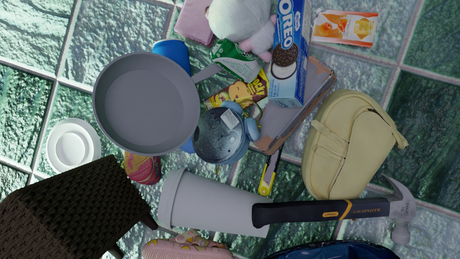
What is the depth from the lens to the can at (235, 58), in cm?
66.6
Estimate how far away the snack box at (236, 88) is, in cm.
72.2
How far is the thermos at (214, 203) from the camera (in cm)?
69.5
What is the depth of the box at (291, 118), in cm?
67.8
